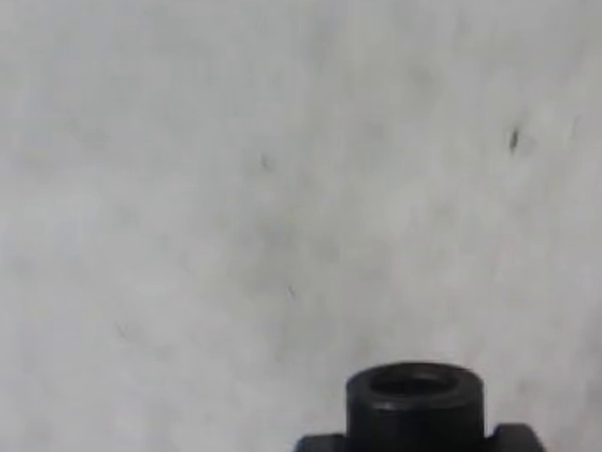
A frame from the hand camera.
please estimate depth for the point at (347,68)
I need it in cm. around 21.7 cm
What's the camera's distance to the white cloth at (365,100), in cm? around 21.5 cm
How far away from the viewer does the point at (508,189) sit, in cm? around 20.1 cm
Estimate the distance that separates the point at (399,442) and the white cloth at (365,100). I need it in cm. around 12.3 cm
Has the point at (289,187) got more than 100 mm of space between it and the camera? yes
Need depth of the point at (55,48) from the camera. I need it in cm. around 25.4 cm
